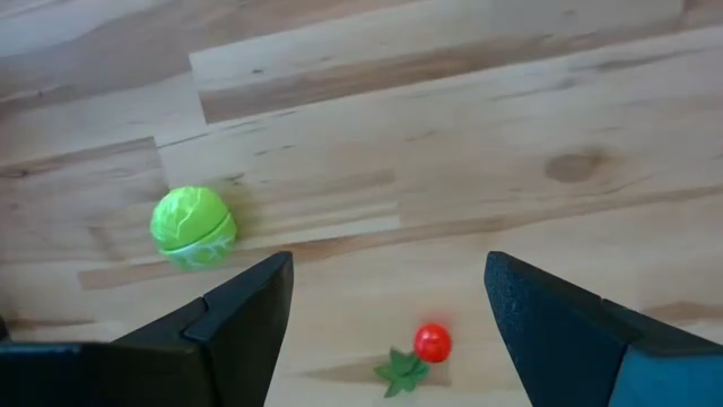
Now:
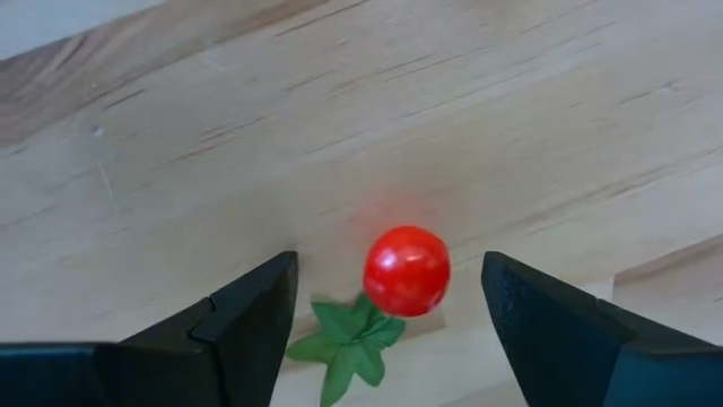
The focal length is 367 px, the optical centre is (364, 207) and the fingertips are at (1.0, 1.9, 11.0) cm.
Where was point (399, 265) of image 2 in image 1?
[429, 338]
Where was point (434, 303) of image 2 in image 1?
[444, 358]
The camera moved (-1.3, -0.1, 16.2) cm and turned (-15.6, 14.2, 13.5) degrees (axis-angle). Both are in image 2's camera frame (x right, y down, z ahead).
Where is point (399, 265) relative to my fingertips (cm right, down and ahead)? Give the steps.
Match in image 1: (429, 338)
Lens distortion: too large to triangulate
Estimated depth ≈ 9.7 cm
Right of the camera = (x - centre x) × depth / focal length = (399 - 364) × 9.7 / 367 = 0.9 cm
Down from the camera = (y - centre y) × depth / focal length = (265 - 207) × 9.7 / 367 = 1.5 cm
Offset = (right, down, depth) - fingertips = (0.9, 1.5, 9.7) - (1.0, 1.9, 11.0) = (-0.1, -0.4, -1.3) cm
If I closed now, would that point be between the fingertips? yes
